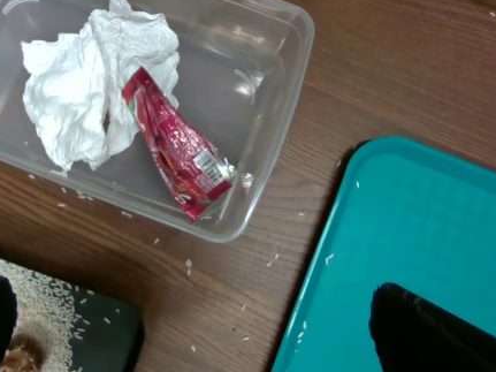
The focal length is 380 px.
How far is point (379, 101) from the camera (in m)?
0.380
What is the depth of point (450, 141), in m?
0.373
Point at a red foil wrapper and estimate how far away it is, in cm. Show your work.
Position in the image: (197, 174)
Endpoints: (122, 93), (217, 199)
Apparent span = √((217 - 122)² + (199 - 93)²) = 142 px
Real span ≈ 12.9 cm
Distance from the camera = focal length × real span / apparent span = 380 × 12.9 / 142 = 34.5 cm
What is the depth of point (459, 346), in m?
0.065
